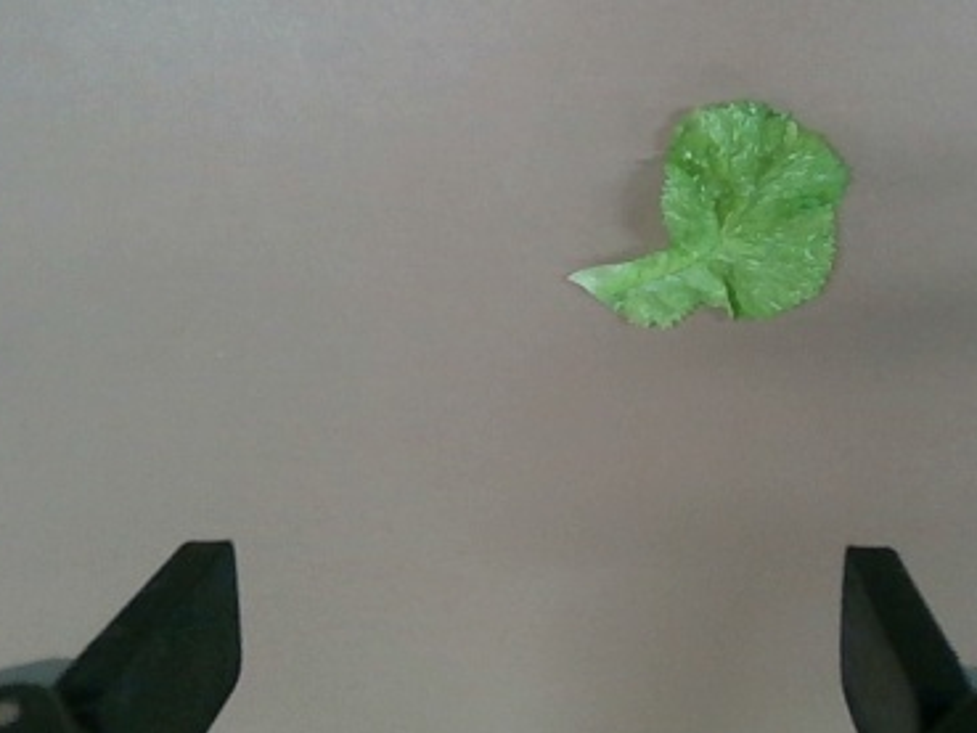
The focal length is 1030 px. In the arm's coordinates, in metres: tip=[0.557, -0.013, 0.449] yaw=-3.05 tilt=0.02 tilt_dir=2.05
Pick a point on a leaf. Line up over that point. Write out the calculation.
Leaf: pixel (750, 191)
Spot straight below the gripper: (582, 242)
Error right in the image ≈ 0.098 m
Error up in the image ≈ 0.030 m
Image right, in the arm's axes = (cos(yaw), sin(yaw)) = (cos(-3.05), sin(-3.05)) = (-0.996, -0.091)
Image up, in the arm's axes = (-sin(yaw), cos(yaw)) = (0.091, -0.996)
Move = error right × image right + error up × image up = 0.098 × (-0.996, -0.091) + 0.030 × (0.091, -0.996) = (-0.095, -0.039) m
Goal = tip + move = (0.557, -0.013) + (-0.095, -0.039) = (0.462, -0.052) m
Length of the move = √((-0.095)² + (-0.039)²) = 0.103 m
Lined up already (within 0.02 m)? 0.103 ≥ 0.02, so no
